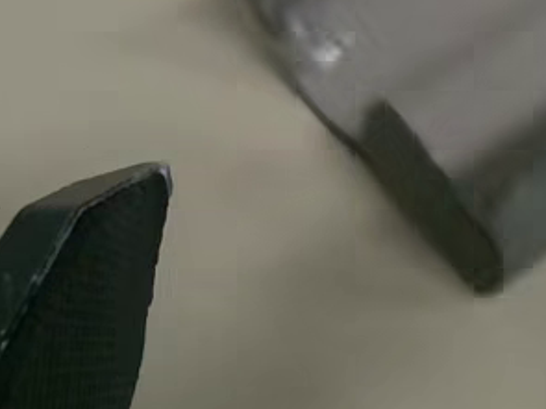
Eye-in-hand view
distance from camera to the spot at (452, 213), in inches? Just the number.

6.8

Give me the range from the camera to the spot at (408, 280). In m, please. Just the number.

0.184

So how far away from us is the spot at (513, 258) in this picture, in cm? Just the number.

16.4

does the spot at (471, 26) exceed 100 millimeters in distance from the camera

yes

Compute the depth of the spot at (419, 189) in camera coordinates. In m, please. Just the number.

0.180

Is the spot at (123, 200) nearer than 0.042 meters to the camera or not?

no

